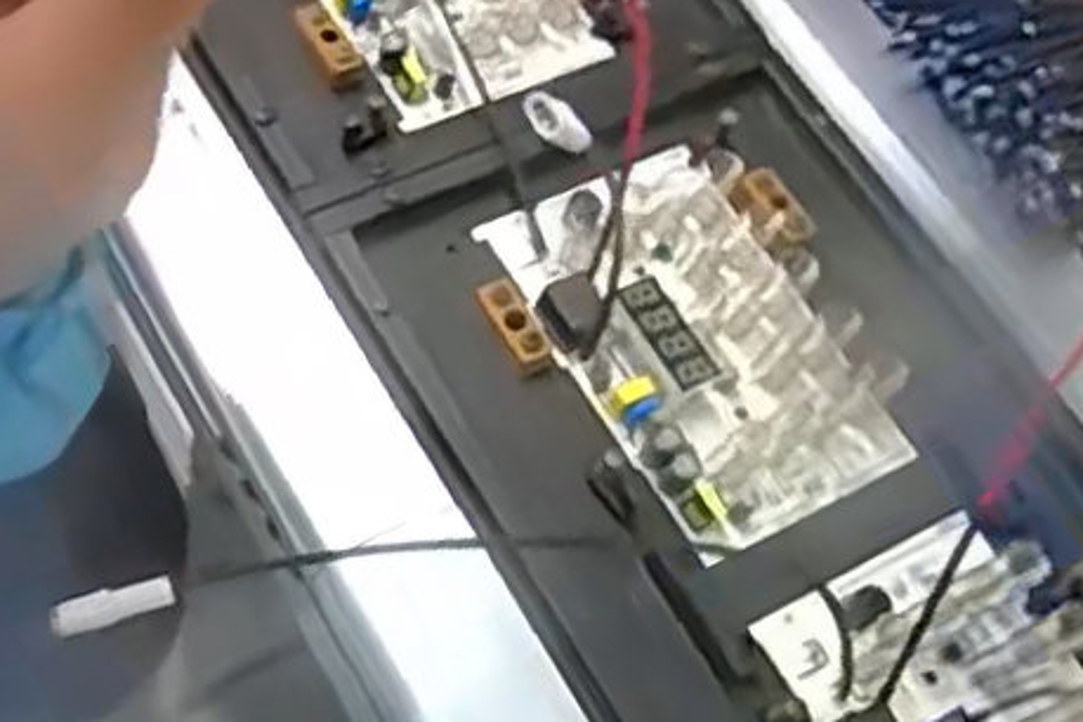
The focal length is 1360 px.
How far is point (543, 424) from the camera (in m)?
0.44
